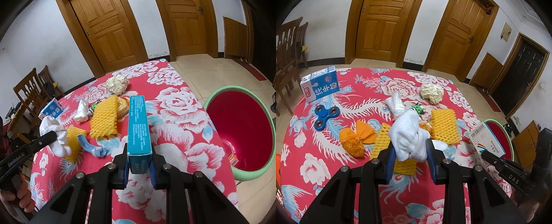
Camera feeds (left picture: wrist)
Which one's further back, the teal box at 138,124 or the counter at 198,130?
The counter.
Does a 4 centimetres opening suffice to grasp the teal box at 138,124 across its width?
Yep.
